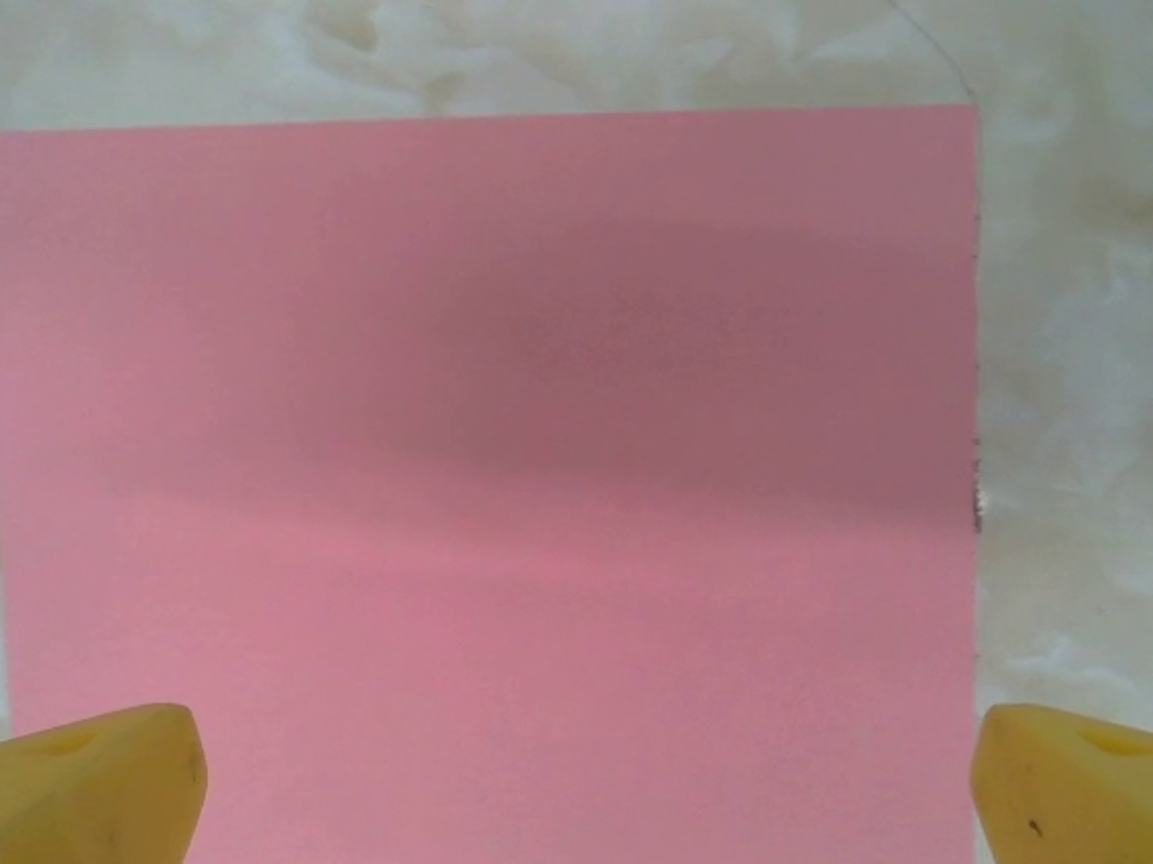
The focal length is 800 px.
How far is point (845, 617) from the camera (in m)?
0.154
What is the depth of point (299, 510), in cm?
15.2
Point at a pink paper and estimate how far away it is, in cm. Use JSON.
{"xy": [510, 464], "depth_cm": 15.2}
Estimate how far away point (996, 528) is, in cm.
15.3
